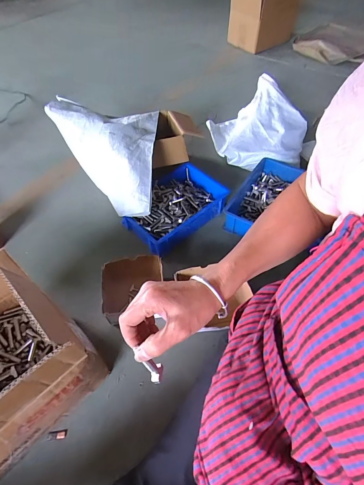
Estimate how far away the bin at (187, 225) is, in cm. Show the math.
Opposite edges: (208, 175), (143, 242)
True span ≈ 29.0 cm
Apparent span = √((208 - 143)² + (242 - 175)²) = 93 px
Focal length ≈ 280 px
Distance = focal length · true span / apparent span = 280 · 29.0 / 93 = 87.3 cm
